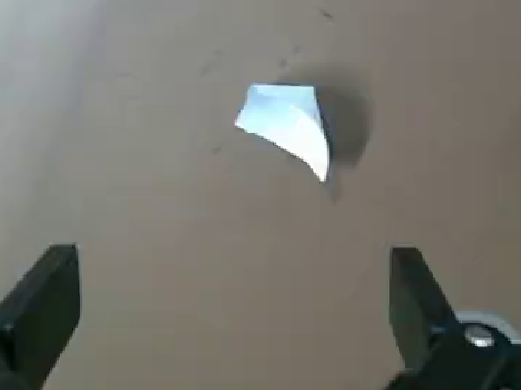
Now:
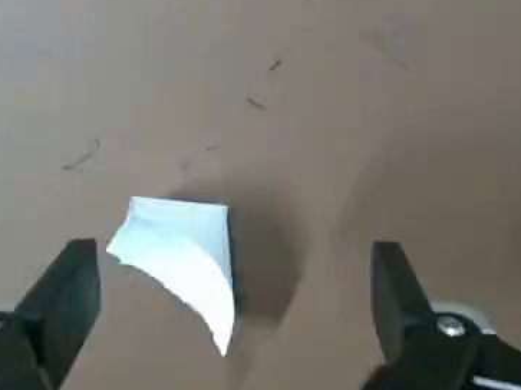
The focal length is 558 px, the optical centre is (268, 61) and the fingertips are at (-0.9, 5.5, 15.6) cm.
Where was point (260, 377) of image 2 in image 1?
[349, 201]
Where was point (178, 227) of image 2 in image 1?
[285, 101]
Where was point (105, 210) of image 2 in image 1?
[231, 96]
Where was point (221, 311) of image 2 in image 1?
[318, 157]
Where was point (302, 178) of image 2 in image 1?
[366, 63]
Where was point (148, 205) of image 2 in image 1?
[262, 89]
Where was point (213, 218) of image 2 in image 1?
[307, 94]
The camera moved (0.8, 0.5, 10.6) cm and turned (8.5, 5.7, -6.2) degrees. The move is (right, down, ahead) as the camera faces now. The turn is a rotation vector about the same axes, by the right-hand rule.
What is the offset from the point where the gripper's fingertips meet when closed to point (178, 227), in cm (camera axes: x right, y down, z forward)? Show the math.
Match in image 1: (285, 101)
Lens distortion: small
Corrected for the turn = (285, 101) rotated by (-8.5, -5.7, 6.2) degrees = (220, 184)
Parallax in y = 184 - 227 = -43 px
Pixels from centre = 184 - 61 = 123 px
Depth = (focal length * move down - pixels from centre * move ahead) / parallax = (558 * 0.5 - 123 * 10.6) / (-43) = (279 - 1303.8) / (-43) = -1024.8 / (-43) = 23.8 cm
Right of the camera = (x - centre x) * depth / focal length = (178 - 268) * 23.8 / 558 = -3.8 cm
Down from the camera = (y - centre y) * depth / focal length = (227 - 61) * 23.8 / 558 = 7.1 cm
From the fingertips = (right, down, depth) - fingertips = (-3.8, 7.1, 23.8) - (-0.9, 5.5, 15.6) = (-2.9, 1.6, 8.2) cm
Between the fingers? no
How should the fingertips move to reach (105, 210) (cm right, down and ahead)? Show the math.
Match in image 1: (231, 96)
Lens distortion: small
Corrected for the turn = (231, 96) rotated by (-8.5, -5.7, 6.2) degrees = (165, 174)
Parallax in x = 165 - 105 = 60 px
Pixels from centre = 165 - 268 = -103 px
Depth = (focal length * move right - pixels from centre * move ahead) / parallax = (558 * 0.8 - (-103) * 10.6) / 60 = (446.4 - (-1091.8)) / 60 = 1538.2 / 60 = 25.6 cm
Right of the camera = (x - centre x) * depth / focal length = (105 - 268) * 25.6 / 558 = -7.5 cm
Down from the camera = (y - centre y) * depth / focal length = (210 - 61) * 25.6 / 558 = 6.8 cm
From the fingertips = (right, down, depth) - fingertips = (-7.5, 6.8, 25.6) - (-0.9, 5.5, 15.6) = (-6.6, 1.3, 10.0) cm
Between the fingers? no
